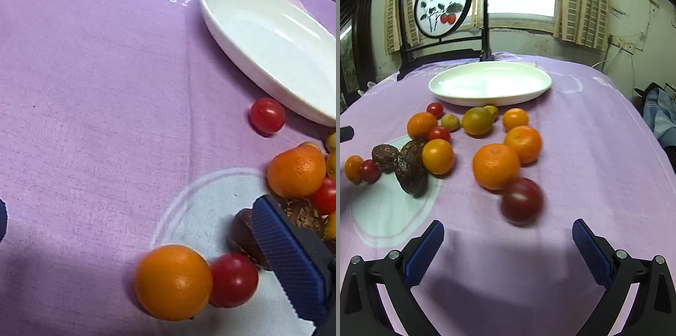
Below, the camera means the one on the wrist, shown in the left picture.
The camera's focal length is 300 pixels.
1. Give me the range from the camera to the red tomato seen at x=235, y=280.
Somewhere near 14.5 cm.
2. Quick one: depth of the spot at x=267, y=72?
That's 23.0 cm.
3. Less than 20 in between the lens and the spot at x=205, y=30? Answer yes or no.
yes
